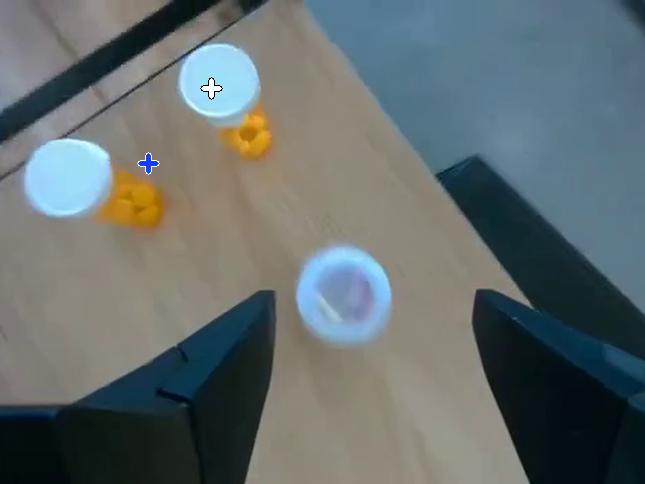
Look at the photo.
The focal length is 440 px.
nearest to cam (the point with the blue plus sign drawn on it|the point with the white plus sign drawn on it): The point with the white plus sign drawn on it.
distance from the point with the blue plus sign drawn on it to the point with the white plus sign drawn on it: 7.9 cm.
